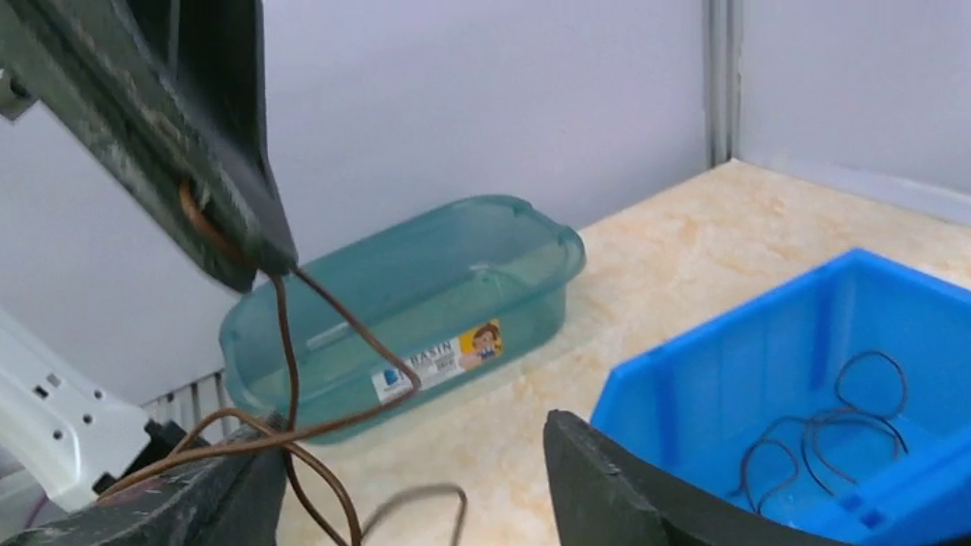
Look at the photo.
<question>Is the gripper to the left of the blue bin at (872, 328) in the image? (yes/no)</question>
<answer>Yes.</answer>
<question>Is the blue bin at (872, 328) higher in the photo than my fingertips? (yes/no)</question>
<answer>Yes.</answer>
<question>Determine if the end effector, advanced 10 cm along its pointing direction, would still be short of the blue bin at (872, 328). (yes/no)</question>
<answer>Yes.</answer>
